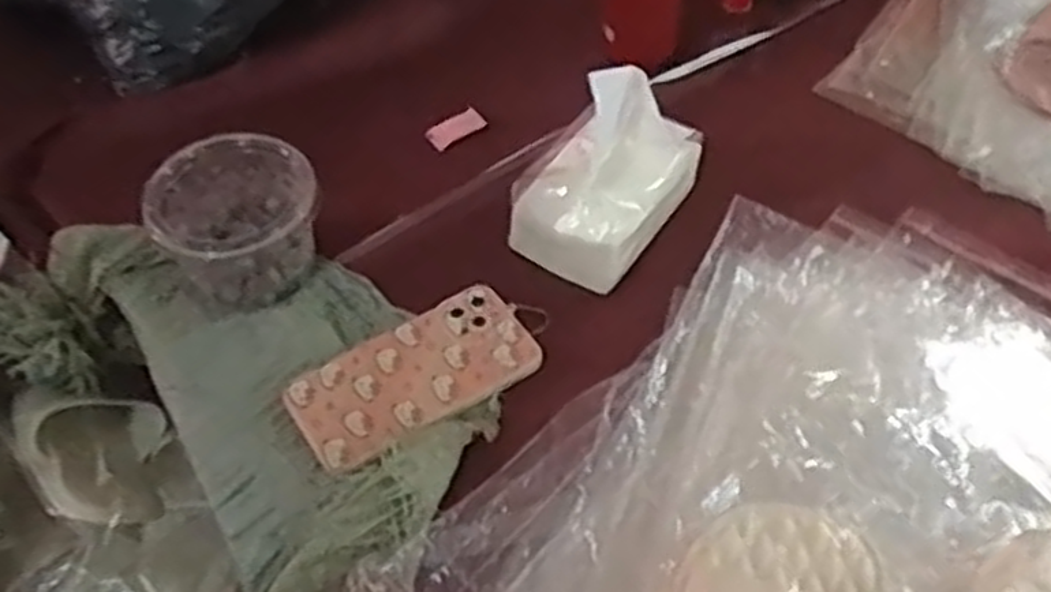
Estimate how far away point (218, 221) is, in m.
0.65
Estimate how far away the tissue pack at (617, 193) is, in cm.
70.0
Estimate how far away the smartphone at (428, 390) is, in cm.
64.8
